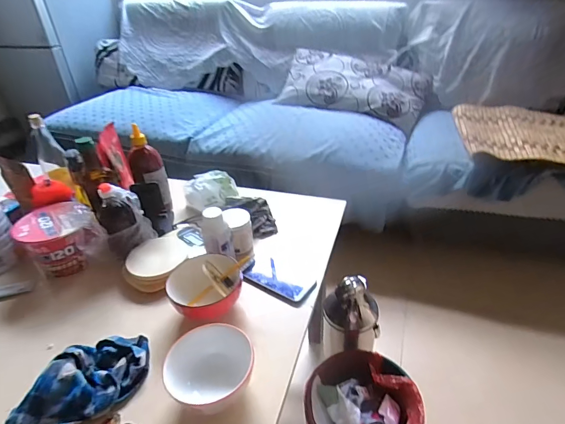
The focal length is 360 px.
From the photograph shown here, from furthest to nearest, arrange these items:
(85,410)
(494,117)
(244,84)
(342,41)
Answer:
(244,84)
(342,41)
(494,117)
(85,410)

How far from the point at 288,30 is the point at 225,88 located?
0.497m

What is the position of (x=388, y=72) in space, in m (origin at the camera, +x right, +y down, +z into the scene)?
(0.546, -0.710, 1.812)

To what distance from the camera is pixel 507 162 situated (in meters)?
1.266

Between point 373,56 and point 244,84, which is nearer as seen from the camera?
point 373,56

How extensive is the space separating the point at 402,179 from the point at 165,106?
132.2 centimetres

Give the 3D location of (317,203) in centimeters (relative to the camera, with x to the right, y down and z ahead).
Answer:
(9.9, -2.4, 99.0)

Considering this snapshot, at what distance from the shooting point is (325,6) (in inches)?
78.61

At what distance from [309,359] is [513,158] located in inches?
39.84

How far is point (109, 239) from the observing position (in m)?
0.792

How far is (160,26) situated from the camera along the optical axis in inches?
89.18

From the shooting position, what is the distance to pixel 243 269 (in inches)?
30.21

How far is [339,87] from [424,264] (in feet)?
3.103

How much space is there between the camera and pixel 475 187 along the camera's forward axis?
49.84 inches

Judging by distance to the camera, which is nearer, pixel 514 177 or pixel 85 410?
pixel 85 410

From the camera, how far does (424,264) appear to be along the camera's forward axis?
1.625m

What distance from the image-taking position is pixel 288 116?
66.05 inches

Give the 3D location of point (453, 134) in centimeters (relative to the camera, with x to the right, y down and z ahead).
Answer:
(78.2, -35.3, 160.4)

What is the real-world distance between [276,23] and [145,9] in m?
0.888

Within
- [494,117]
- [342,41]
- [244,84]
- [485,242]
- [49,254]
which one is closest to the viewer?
[49,254]

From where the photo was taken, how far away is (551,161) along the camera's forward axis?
123.0 cm

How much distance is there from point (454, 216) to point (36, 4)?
2.676 meters
